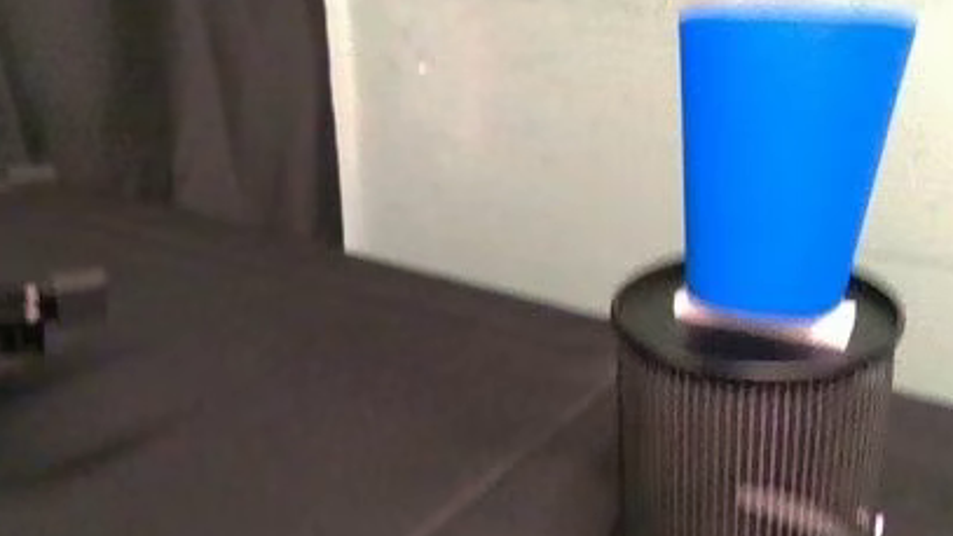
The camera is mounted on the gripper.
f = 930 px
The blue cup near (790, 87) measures 50 millimetres across.
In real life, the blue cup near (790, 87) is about 82 millimetres long.
